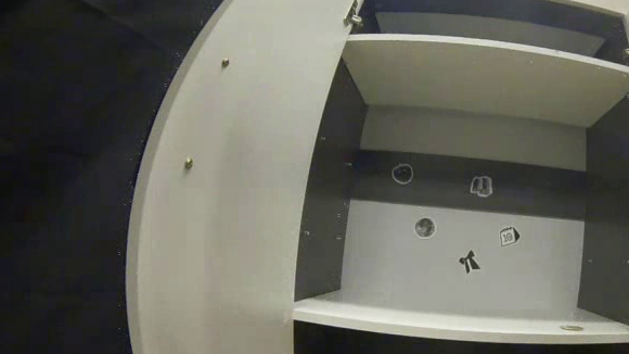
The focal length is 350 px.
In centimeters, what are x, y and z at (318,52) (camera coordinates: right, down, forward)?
(-1.1, -17.7, 42.6)

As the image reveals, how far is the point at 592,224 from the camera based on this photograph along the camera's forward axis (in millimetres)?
475

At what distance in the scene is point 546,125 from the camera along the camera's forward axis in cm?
59.0

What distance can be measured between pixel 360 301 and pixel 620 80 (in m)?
0.60

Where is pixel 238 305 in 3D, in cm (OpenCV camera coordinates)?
(-8.0, 12.4, 30.2)

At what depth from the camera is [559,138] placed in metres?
0.57

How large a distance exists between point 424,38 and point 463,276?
1.570 ft

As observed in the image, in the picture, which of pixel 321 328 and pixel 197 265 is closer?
pixel 197 265

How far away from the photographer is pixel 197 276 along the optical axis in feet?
0.83

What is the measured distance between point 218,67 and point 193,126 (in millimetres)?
55

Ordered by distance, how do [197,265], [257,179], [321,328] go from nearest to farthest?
[197,265] < [257,179] < [321,328]

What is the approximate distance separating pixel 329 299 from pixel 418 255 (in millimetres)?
201

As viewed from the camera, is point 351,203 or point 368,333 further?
point 351,203

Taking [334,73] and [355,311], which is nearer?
[355,311]

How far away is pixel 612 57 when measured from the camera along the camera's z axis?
0.42 metres

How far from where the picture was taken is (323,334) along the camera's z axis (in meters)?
0.52

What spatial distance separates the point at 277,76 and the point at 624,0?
0.61 m

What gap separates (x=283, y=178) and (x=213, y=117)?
143mm

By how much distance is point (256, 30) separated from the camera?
0.958 feet

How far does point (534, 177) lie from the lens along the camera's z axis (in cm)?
57.3

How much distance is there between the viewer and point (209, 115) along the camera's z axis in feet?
0.86

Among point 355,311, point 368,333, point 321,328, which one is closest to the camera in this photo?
point 355,311

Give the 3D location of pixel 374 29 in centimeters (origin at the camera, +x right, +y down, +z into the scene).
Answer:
(8.4, -32.8, 63.4)
